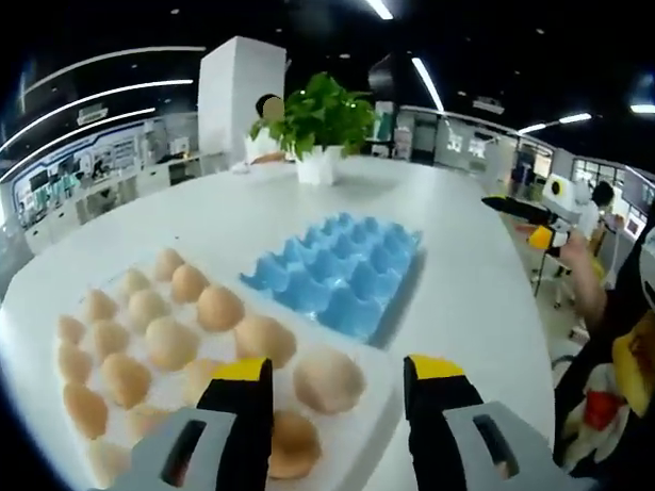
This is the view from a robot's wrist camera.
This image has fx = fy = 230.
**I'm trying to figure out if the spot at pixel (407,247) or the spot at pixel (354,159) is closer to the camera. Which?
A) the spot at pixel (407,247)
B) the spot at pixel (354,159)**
A)

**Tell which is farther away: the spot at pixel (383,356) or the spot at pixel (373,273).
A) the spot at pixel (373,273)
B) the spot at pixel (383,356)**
A)

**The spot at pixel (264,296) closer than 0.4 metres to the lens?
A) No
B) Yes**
B)

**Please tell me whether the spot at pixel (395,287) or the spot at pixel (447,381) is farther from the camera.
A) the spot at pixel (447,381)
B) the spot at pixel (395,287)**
B)

